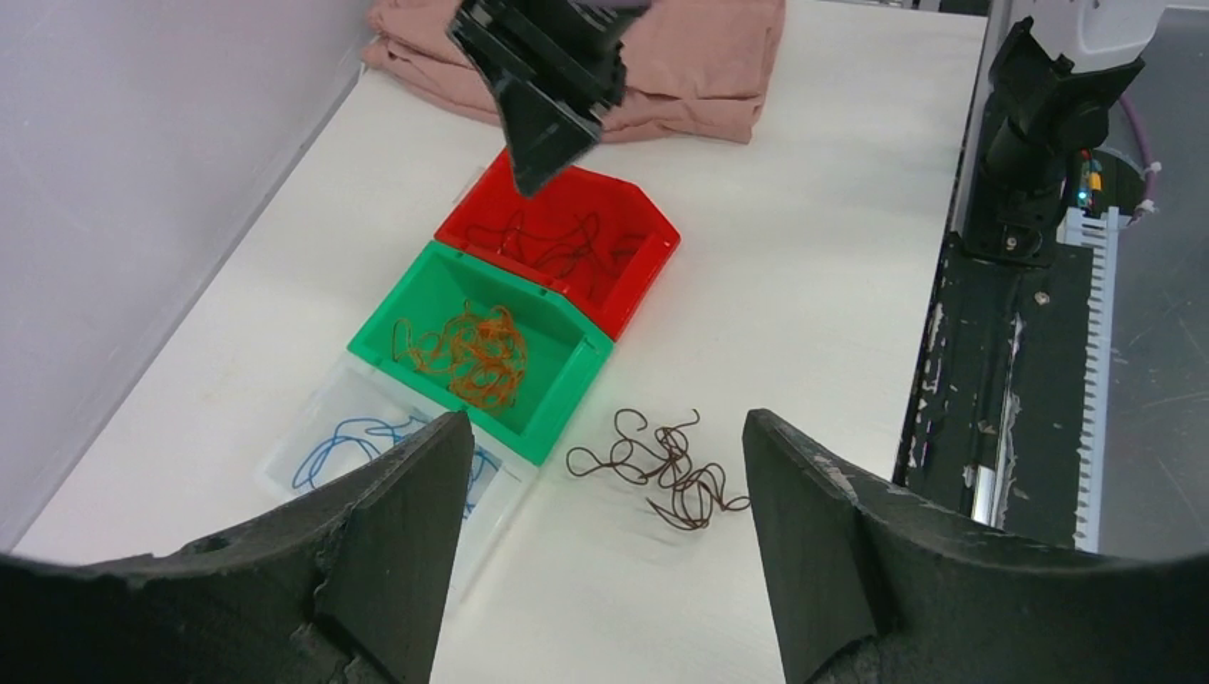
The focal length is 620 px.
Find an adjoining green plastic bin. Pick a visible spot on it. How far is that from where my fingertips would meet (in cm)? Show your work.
Where the fingertips would meet: pixel (606, 422), depth ≈ 14.9 cm
Adjoining green plastic bin: pixel (446, 278), depth ≈ 55.8 cm
Forward = object depth − fingertip depth = 55.8 − 14.9 = 40.9 cm
Right of the fingertips ≈ -15.0 cm
Down from the fingertips ≈ -7.8 cm
Distance = √(forward² + right² + down²) = √(40.9² + (-15.0)² + (-7.8)²) = 44.3 cm
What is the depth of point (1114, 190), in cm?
53.8
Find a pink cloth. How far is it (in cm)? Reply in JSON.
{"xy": [699, 56], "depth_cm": 67.8}
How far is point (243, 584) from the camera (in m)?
0.058
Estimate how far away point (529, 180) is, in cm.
39.9
